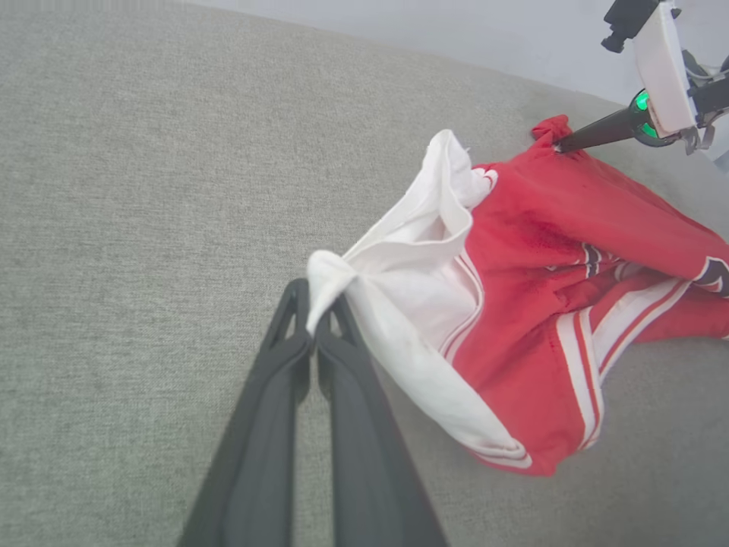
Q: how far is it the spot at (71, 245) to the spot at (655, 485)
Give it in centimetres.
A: around 35.4 centimetres
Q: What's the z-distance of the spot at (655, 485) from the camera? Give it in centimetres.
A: around 23.3 centimetres
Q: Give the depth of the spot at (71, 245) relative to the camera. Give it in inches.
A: around 6.6 inches
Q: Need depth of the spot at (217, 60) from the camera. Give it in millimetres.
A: around 285 millimetres
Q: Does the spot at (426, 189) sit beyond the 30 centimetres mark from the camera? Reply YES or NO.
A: NO
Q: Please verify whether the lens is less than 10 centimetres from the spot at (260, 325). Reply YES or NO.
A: NO
